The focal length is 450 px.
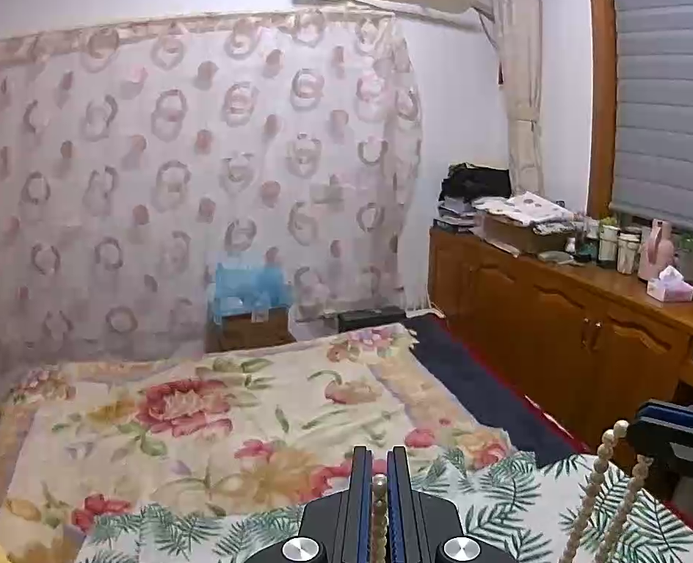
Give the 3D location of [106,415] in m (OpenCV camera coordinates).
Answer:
(-0.660, 0.338, 1.062)

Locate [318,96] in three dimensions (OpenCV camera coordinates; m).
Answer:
(-0.141, -0.888, 2.035)

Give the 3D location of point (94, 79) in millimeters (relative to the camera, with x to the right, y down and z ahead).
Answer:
(-1121, -936, 1644)

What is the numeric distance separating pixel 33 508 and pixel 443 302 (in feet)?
6.841

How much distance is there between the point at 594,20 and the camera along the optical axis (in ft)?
5.301

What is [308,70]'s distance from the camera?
78.08 inches

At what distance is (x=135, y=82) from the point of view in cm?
172.2

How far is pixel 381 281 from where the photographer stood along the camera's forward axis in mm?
2334

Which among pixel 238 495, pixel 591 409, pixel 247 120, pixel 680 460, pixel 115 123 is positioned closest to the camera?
pixel 680 460

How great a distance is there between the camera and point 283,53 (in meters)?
1.924

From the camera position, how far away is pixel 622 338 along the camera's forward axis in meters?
1.300

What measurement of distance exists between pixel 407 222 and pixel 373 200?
0.815 feet

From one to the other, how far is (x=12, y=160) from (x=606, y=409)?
264.1 centimetres

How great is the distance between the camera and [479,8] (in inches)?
83.19

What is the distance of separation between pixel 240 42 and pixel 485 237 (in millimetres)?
1463

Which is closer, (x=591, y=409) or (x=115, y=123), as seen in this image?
(x=591, y=409)

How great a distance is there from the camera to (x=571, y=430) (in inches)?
60.09

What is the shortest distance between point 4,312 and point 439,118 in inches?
93.66

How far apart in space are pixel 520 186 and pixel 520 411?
1382 mm

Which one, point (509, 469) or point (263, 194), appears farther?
point (263, 194)

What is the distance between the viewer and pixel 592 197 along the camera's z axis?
1.845 metres

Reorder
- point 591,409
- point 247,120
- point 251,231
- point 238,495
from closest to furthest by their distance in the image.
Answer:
1. point 238,495
2. point 591,409
3. point 247,120
4. point 251,231
